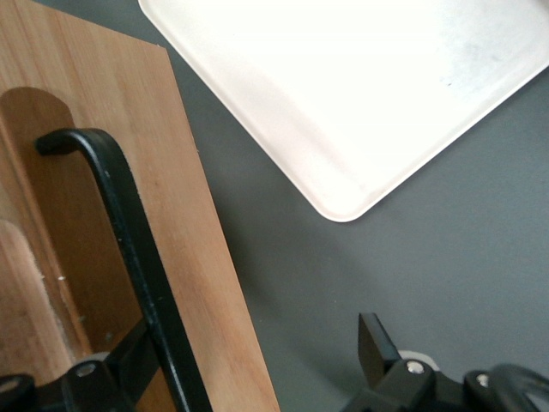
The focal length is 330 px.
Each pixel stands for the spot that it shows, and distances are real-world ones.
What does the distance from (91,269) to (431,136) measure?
311 mm

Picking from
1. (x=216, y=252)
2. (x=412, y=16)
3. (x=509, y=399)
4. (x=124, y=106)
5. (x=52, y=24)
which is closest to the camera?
(x=509, y=399)

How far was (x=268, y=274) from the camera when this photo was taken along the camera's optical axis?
0.435 meters

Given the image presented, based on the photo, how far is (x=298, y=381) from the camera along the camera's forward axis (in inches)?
17.90

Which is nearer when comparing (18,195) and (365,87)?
(18,195)

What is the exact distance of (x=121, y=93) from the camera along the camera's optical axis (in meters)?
0.189

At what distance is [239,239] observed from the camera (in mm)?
439

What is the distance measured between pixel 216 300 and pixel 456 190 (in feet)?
0.843

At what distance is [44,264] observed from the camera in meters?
0.129

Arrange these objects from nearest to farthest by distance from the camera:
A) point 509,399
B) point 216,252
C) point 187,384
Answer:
point 509,399, point 187,384, point 216,252

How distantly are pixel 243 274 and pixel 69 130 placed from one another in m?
0.350

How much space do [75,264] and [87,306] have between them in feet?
0.061

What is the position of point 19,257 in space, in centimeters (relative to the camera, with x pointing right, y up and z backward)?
(-9.9, -2.0, -12.5)

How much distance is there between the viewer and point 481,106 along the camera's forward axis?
304mm

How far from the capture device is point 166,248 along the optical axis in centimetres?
19.0

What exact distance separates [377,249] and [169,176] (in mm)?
252

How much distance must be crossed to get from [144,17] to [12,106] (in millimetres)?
347

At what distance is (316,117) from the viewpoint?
1.188 feet

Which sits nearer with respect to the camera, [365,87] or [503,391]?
[503,391]

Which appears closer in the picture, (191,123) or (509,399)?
(509,399)

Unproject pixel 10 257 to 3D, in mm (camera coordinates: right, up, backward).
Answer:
(-102, -20, -124)

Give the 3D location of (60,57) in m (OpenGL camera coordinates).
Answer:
(-0.105, 0.071, -0.157)

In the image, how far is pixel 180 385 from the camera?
12.1 centimetres
